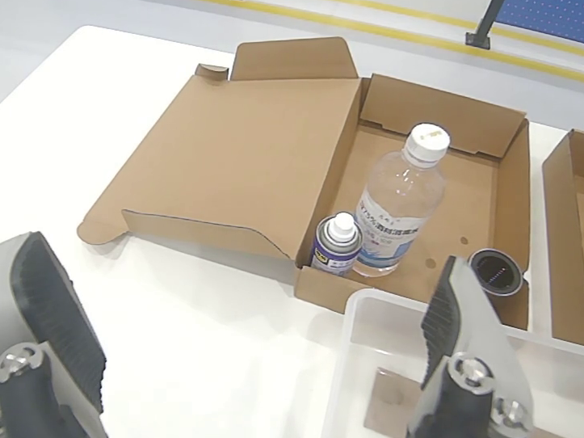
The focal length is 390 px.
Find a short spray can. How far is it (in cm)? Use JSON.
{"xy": [337, 248], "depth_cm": 34.3}
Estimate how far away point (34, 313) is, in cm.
8.8
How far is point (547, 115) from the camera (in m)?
1.781
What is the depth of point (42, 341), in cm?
8.7
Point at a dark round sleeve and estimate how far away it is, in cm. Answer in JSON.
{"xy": [497, 274], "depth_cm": 36.2}
